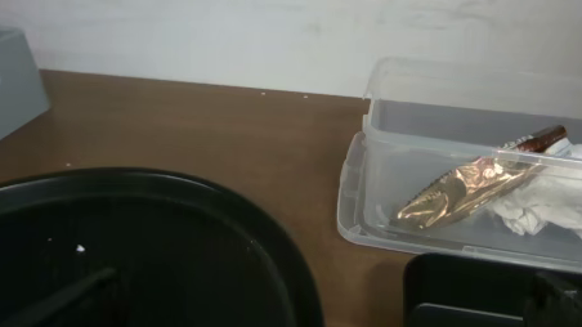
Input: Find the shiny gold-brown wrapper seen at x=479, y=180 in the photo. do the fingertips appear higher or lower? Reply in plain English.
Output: The fingertips are lower in the photo.
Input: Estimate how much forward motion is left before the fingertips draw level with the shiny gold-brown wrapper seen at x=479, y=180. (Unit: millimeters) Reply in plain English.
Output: The fingertips would draw level with the shiny gold-brown wrapper seen at x=479, y=180 after a forward move of 237 mm.
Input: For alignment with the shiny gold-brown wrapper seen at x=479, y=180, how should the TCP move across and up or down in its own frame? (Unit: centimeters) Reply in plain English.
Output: The sideways and vertical offset from the gripper's axis to the shiny gold-brown wrapper seen at x=479, y=180 is 13.1 cm right and 10.9 cm down.
